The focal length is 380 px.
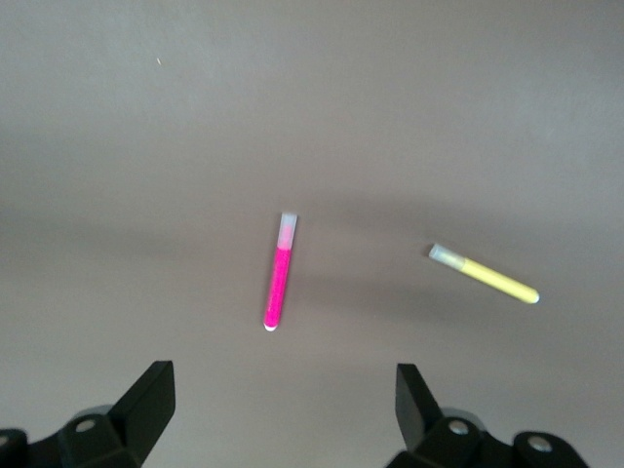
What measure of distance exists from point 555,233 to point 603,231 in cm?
5.1

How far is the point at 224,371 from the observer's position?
441mm

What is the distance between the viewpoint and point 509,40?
344mm

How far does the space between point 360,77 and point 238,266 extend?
22.6 cm

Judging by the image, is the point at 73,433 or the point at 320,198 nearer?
the point at 73,433

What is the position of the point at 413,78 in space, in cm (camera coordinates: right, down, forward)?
(9.3, -14.8, 35.3)

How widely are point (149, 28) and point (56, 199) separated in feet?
0.636

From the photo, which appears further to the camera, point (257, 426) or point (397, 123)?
point (257, 426)

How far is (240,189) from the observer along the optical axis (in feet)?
1.249

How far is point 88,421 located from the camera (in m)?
0.107

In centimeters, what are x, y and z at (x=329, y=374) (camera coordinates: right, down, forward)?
(1.7, 16.4, 44.4)

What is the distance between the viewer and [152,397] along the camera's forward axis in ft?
0.422

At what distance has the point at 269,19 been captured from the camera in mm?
338

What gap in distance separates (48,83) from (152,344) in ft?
0.941

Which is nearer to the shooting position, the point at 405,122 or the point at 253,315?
the point at 405,122

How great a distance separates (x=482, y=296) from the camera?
1.370ft

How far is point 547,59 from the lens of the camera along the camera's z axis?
349mm
